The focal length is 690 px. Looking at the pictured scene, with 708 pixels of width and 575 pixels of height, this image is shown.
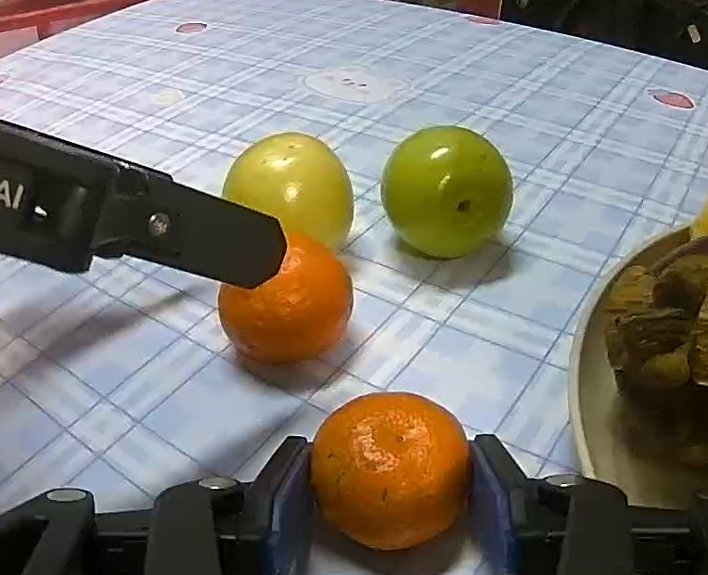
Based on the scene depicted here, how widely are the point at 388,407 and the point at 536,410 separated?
7.0 centimetres

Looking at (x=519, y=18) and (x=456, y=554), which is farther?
(x=519, y=18)

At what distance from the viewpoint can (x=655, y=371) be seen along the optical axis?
0.14m

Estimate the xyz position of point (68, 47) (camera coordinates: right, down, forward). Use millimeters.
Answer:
(-223, -185, 485)

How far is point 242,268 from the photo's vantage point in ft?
0.53

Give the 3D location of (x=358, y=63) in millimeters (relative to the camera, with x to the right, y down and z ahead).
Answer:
(2, -135, 405)

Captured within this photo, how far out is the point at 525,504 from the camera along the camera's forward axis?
0.334 ft

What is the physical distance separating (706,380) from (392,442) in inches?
2.55

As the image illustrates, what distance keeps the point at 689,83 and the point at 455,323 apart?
28.4cm

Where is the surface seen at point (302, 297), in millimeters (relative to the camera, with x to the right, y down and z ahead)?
(-14, 3, 188)

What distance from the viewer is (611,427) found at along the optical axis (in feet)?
0.53

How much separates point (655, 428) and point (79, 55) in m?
0.47

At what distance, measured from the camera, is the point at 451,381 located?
0.20 meters

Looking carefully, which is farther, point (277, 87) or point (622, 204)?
point (277, 87)

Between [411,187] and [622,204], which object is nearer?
[411,187]

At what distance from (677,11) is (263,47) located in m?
0.61

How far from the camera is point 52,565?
0.07 meters

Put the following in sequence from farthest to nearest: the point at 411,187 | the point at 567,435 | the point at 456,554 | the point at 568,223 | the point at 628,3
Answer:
the point at 628,3
the point at 568,223
the point at 411,187
the point at 567,435
the point at 456,554

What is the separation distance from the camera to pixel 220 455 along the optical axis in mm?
179

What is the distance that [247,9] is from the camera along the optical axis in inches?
20.74

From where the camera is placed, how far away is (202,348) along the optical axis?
0.21m

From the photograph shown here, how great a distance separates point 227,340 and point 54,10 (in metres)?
0.84

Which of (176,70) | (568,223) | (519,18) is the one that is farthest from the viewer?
(519,18)
